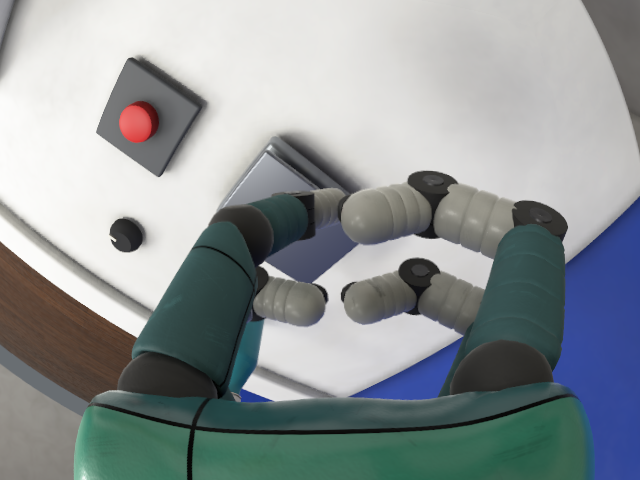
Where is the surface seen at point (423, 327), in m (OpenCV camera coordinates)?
(0.206, 0.174, 0.588)

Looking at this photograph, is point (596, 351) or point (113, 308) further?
point (113, 308)

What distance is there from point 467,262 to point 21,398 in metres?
6.79

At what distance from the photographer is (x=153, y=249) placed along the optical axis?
0.48m

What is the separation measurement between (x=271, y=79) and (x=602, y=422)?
670 mm

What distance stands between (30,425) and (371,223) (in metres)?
6.70

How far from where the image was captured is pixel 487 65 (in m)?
0.30

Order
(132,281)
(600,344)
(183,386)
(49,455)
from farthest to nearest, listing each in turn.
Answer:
(49,455)
(132,281)
(600,344)
(183,386)

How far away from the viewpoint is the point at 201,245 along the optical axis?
0.227 ft

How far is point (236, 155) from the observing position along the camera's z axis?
383 mm

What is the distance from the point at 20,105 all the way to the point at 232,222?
0.56 m

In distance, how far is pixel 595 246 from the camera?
1.458ft

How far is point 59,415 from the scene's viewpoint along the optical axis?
3.65 m

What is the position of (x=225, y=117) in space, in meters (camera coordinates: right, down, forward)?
(-0.115, -0.149, 0.352)

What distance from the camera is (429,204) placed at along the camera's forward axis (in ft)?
0.28

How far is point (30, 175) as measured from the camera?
1.259ft

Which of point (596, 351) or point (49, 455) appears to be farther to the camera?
point (49, 455)

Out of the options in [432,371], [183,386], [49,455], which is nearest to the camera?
[183,386]

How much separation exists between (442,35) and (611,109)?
0.31 metres

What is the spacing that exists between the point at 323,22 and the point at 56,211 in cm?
53.6

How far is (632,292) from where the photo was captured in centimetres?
34.1

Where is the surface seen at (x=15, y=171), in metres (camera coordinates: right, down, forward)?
(-0.561, -0.126, 0.376)

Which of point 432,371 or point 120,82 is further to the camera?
point 432,371
